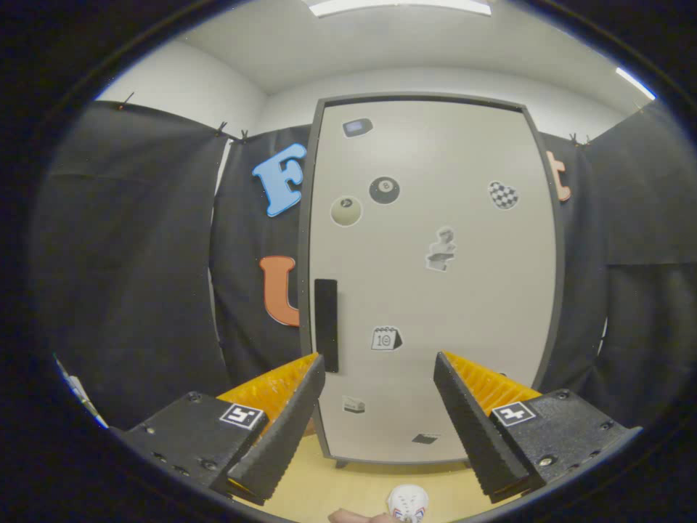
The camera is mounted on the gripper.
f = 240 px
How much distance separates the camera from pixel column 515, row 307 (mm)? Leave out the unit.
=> 259
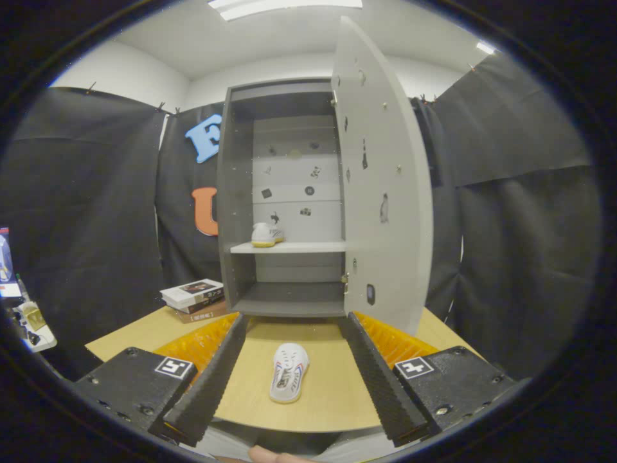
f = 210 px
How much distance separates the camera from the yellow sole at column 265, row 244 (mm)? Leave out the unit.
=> 558
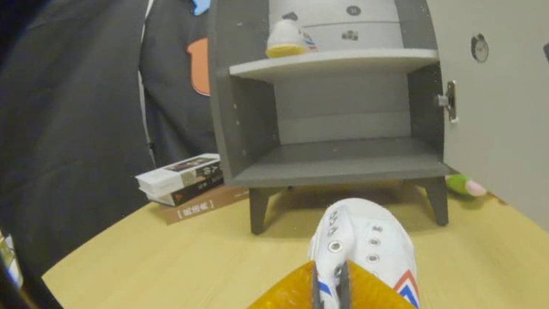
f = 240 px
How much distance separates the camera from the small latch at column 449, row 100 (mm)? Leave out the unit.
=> 266
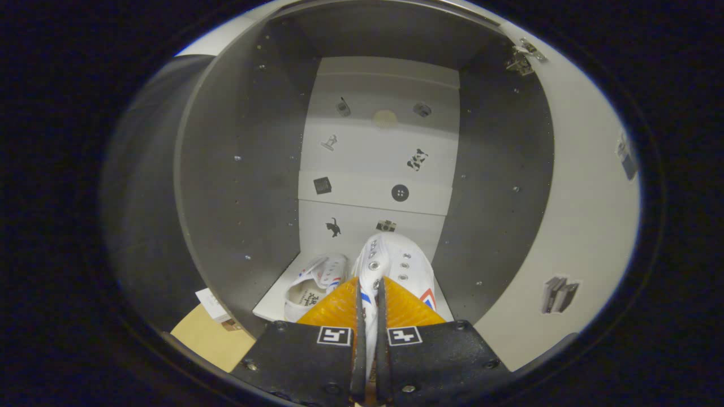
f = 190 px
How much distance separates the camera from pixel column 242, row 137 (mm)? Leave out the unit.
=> 183
